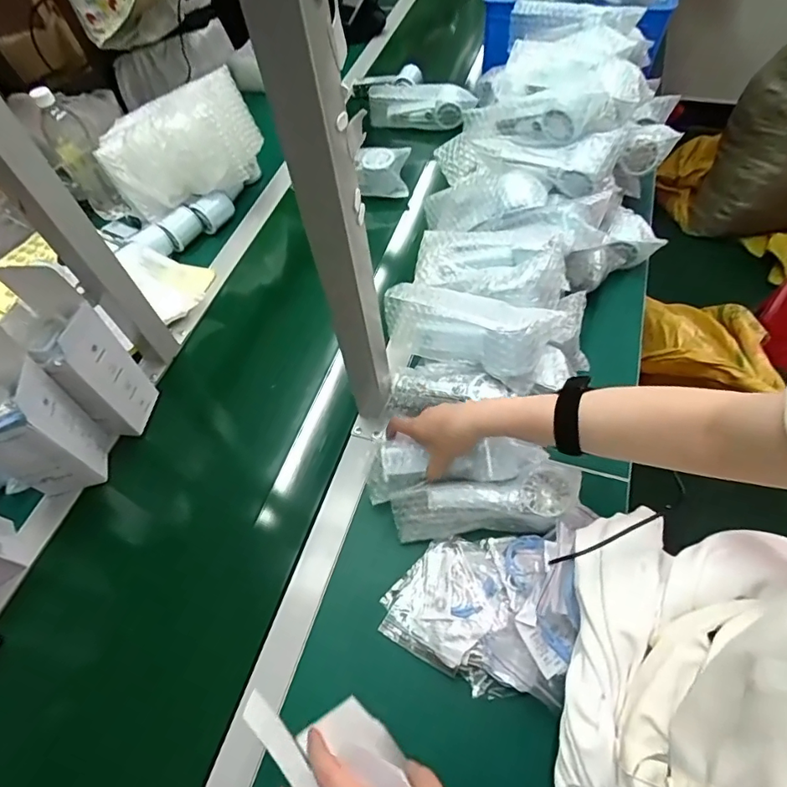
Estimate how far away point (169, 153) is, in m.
0.773
